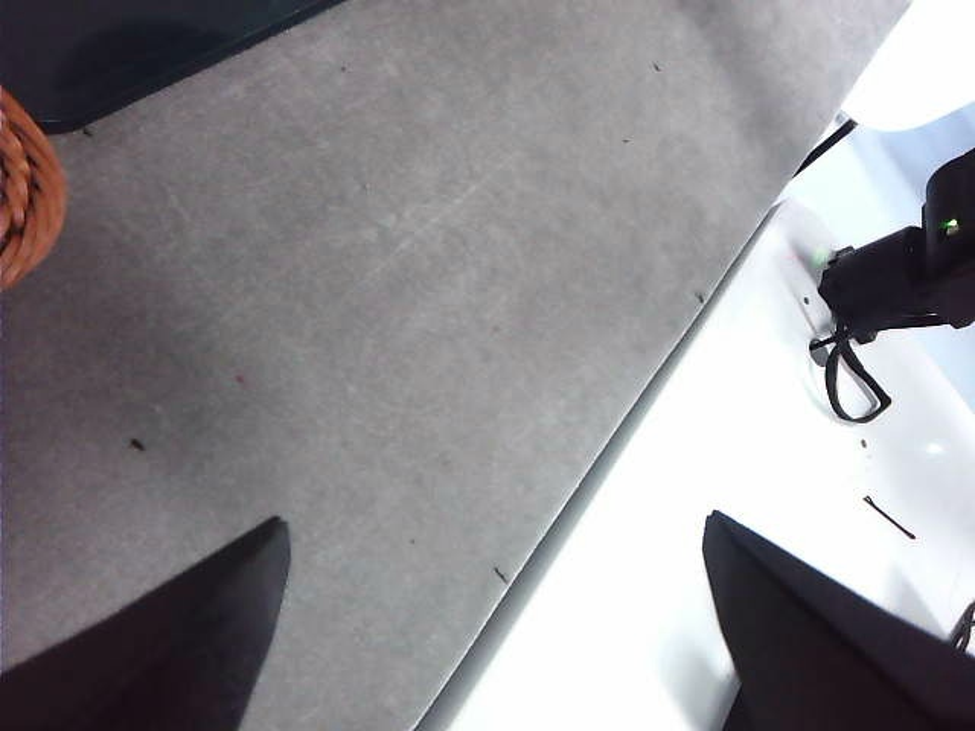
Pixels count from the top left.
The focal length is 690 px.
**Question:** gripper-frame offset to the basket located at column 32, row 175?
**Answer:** Left: 0.134 m, up: 0.053 m, forward: 0.099 m.

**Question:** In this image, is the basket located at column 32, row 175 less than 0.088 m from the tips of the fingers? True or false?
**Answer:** False.

